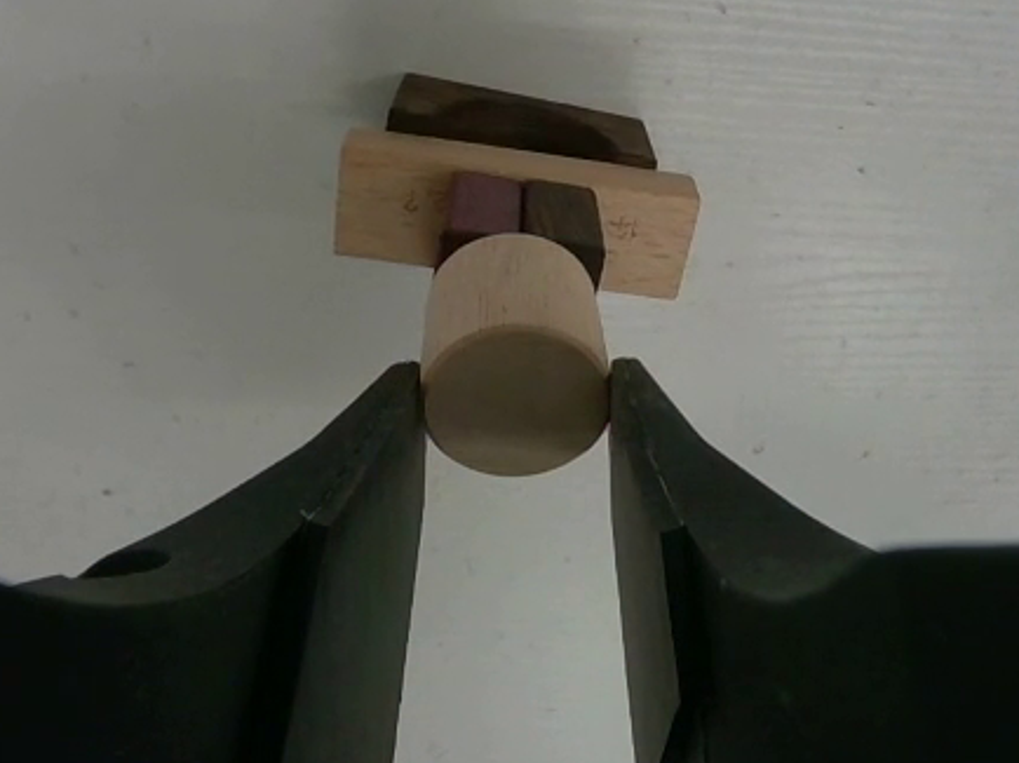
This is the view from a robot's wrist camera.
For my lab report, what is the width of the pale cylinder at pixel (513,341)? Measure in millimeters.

Somewhere near 28 mm.

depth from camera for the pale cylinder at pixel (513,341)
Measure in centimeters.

Around 13.8 cm.

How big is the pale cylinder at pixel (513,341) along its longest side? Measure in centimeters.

Approximately 4.0 cm.

